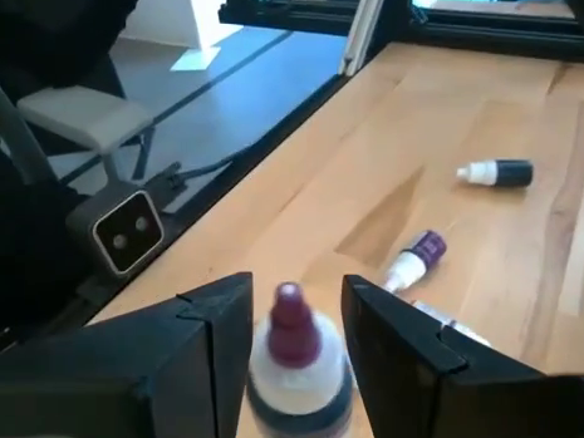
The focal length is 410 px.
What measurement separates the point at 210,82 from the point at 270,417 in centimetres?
246.1

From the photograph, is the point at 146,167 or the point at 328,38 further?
the point at 146,167

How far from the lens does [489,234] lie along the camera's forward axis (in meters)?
0.267

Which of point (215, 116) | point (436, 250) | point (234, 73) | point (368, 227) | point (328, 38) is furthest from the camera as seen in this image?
point (234, 73)

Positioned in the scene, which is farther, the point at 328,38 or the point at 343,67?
the point at 328,38

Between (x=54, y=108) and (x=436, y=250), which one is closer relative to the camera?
(x=436, y=250)

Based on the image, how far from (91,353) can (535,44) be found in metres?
0.516

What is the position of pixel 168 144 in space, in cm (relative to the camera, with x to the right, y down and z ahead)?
(-58.9, -35.4, 190.7)

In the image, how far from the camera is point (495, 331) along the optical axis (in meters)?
0.217

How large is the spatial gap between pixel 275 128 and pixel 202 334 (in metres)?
0.333

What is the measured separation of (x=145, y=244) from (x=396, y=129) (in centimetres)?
23.5

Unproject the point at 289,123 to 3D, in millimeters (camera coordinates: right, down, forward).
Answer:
(-3, -90, 385)

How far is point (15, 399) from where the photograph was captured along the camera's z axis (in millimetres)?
34

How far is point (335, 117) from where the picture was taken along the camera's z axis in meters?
0.390

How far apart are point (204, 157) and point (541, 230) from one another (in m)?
1.654

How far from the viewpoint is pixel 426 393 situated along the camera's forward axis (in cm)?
6.3

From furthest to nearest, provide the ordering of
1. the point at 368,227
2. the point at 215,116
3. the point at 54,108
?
the point at 215,116, the point at 54,108, the point at 368,227

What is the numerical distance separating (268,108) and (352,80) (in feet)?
5.513

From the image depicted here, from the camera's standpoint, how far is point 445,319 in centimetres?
20.9

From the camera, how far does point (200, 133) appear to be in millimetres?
1945

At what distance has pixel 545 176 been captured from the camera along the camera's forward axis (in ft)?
0.997

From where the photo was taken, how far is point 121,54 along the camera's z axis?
2.855m

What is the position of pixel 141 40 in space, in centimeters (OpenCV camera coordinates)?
(-115.2, -136.2, 302.3)
